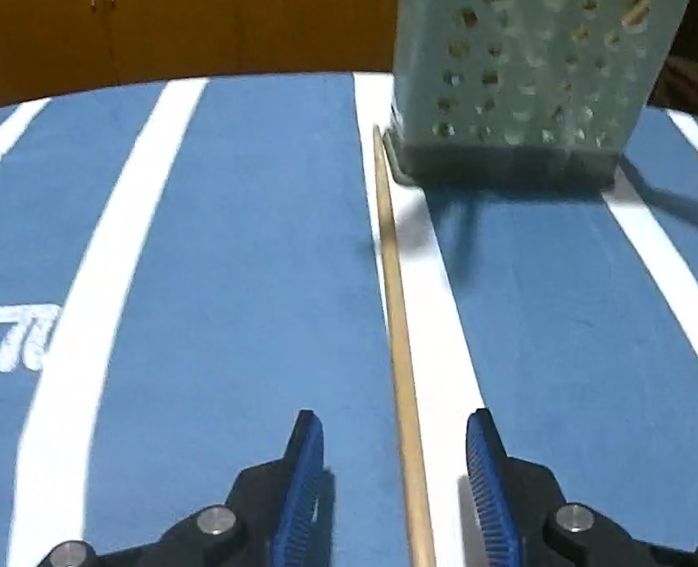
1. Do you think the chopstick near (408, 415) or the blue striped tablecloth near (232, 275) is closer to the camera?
The chopstick
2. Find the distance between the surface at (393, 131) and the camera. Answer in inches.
10.1 in
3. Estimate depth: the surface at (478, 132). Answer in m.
0.230 m
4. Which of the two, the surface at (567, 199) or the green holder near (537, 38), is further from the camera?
The surface at (567, 199)
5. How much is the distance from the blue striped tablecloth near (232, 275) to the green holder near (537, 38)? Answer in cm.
16.4 cm
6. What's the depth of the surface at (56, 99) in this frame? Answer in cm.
32.0 cm
